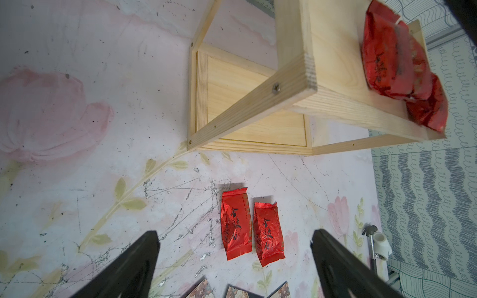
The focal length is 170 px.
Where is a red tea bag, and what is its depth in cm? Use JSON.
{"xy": [269, 236], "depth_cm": 30.2}
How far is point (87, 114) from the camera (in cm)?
21.9
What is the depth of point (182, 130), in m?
0.280
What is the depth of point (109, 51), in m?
0.243
